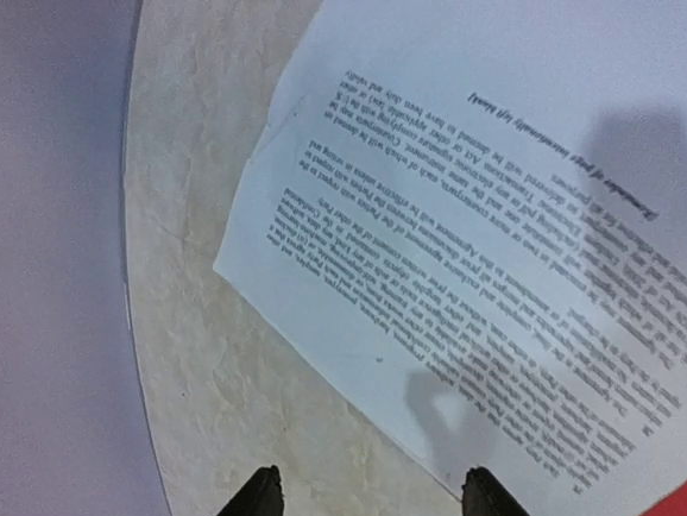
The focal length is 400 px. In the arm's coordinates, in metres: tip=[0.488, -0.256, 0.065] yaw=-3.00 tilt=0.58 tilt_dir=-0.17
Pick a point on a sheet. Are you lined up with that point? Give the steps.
Sheet: at (491, 214)
Where the gripper would land: (466, 379)
Offset right in the picture ≈ 0.004 m
Offset up in the picture ≈ 0.063 m
Picture right, in the arm's axes = (cos(yaw), sin(yaw)) = (cos(-3.00), sin(-3.00)) = (-0.990, -0.141)
Picture up, in the arm's axes = (-sin(yaw), cos(yaw)) = (0.141, -0.990)
Move = offset right · picture right + offset up · picture up = 0.004 · (-0.990, -0.141) + 0.063 · (0.141, -0.990) = (0.005, -0.063) m
Goal = tip + move = (0.488, -0.256) + (0.005, -0.063) = (0.493, -0.319) m
Length of the move = √(0.005² + (-0.063)²) = 0.063 m
Lined up (within 0.02 m)? 0.063 ≥ 0.02, so no
